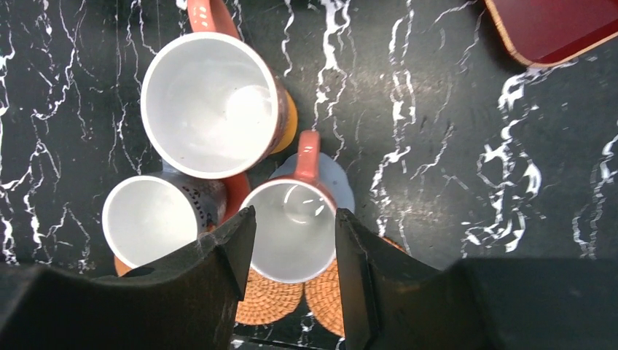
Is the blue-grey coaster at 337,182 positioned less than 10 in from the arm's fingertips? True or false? True.
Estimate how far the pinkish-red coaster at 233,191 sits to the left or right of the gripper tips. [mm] Around 61 mm to the left.
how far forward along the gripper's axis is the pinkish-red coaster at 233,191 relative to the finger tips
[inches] Around 3.8 in to go.
